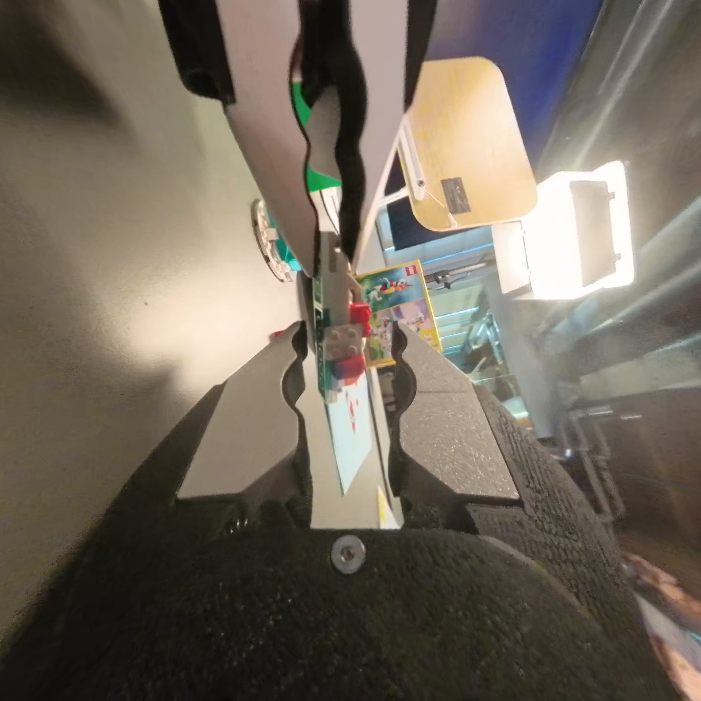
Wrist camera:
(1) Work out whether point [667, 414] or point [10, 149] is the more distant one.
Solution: Point [667, 414].
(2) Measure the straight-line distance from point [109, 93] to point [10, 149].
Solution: Approximately 2.2 inches.
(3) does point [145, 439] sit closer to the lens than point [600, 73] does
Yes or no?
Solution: Yes.
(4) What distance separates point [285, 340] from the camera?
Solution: Approximately 4.6 inches.
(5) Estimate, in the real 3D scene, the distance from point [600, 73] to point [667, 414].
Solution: Approximately 125.1 inches.
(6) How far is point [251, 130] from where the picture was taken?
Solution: Approximately 3.8 inches.
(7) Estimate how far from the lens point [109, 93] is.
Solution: Approximately 4.2 inches.
